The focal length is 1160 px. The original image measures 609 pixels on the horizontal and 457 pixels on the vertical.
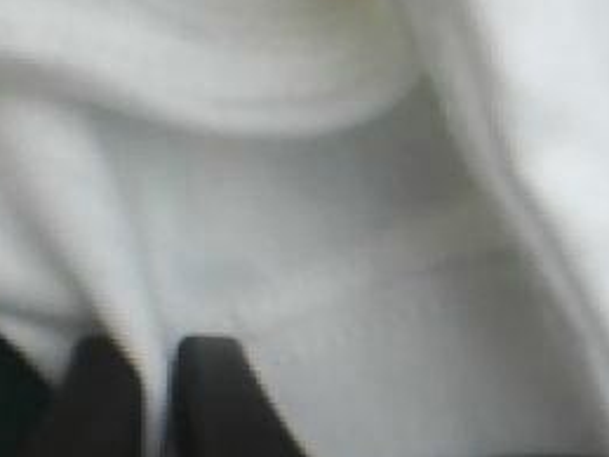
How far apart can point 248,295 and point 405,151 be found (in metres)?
0.022

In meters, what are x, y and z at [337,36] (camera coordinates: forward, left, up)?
(0.114, -0.003, 0.019)

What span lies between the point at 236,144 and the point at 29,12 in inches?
0.98

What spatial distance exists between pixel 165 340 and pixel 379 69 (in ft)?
0.113

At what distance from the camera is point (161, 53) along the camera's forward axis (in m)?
0.111

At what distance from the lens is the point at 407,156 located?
0.119 m

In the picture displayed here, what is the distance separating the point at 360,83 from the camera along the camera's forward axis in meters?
0.113

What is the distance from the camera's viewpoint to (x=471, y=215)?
0.395ft

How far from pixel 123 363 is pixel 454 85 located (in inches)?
1.56

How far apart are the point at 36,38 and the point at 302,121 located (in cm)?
2.7

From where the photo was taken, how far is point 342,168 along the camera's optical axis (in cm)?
12.0

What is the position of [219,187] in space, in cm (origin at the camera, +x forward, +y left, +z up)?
(12.0, 0.9, 0.4)

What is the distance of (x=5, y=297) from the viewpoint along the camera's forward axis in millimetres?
118

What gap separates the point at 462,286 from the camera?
12.1 cm

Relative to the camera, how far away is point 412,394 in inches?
4.85

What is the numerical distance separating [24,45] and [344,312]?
4.3 cm

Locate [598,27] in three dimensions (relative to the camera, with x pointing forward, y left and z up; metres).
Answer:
(0.106, -0.026, 0.018)

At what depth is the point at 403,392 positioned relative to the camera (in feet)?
0.404
